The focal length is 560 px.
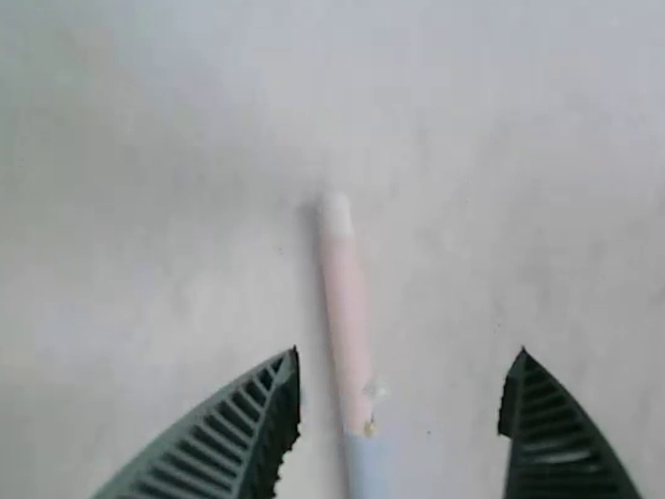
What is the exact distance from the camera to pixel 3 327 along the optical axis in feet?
0.65

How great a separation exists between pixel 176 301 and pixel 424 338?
0.09 m

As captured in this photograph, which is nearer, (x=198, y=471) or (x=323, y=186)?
(x=198, y=471)

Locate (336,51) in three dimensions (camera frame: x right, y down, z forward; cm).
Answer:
(0.1, -7.6, 21.8)

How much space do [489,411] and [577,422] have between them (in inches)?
4.63

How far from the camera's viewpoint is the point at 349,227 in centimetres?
21.3

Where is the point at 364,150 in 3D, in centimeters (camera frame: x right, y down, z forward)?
(1.2, -3.8, 21.7)

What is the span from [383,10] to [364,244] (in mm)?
91

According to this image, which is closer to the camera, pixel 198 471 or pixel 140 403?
pixel 198 471

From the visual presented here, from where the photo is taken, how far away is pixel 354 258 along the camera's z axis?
0.695 feet

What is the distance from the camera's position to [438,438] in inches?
8.23

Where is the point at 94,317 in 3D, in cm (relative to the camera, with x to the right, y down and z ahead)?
(-8.6, 2.5, 20.3)

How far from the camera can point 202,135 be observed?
0.694 feet

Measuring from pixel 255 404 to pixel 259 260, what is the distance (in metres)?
0.10

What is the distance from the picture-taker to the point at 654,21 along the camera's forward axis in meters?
0.23

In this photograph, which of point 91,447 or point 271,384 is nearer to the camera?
point 271,384

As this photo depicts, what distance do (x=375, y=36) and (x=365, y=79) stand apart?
17 mm

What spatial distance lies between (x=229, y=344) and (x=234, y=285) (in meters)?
0.02

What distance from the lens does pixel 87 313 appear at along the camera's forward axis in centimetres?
20.3

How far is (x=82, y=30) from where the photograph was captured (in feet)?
0.69

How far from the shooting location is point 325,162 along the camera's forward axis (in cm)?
21.5
